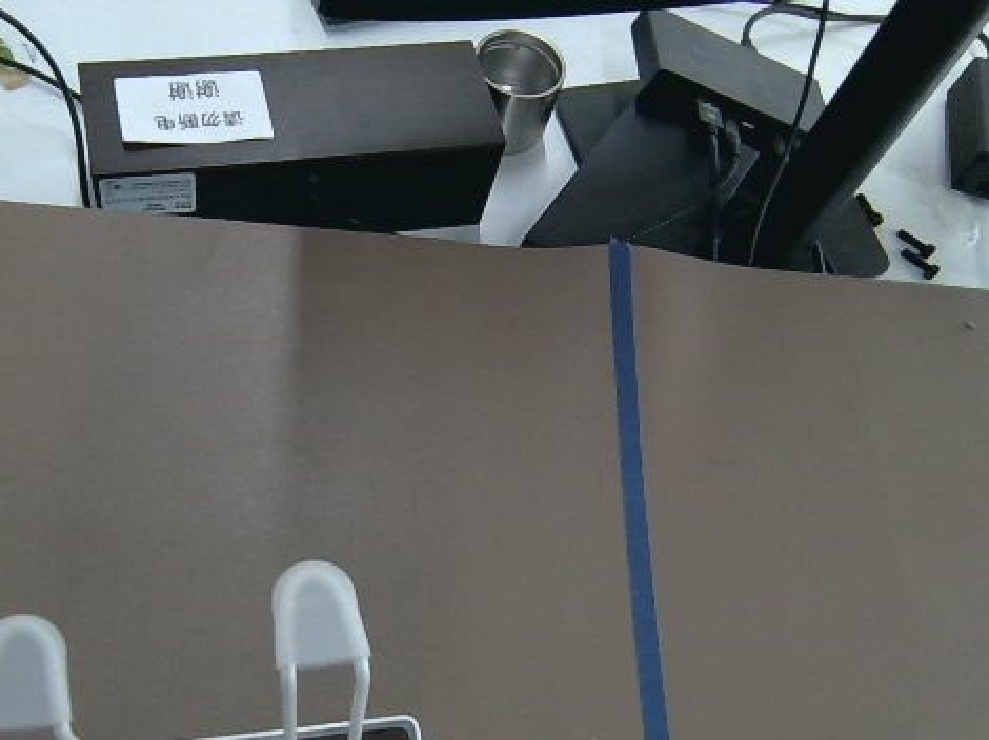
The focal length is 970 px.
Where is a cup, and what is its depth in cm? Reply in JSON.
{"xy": [525, 68], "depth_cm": 57.9}
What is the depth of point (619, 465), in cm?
42.1
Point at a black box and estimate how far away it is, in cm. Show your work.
Pixel: (388, 135)
Edges: (91, 155), (499, 132)
Apparent size = sqrt((499 - 91)**2 + (155 - 132)**2) = 409 px
Real size ~ 22.1 cm
Distance = focal length * real size / apparent size = 970 * 22.1 / 409 = 52.4 cm
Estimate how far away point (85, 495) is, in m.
0.389
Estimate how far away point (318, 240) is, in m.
0.452
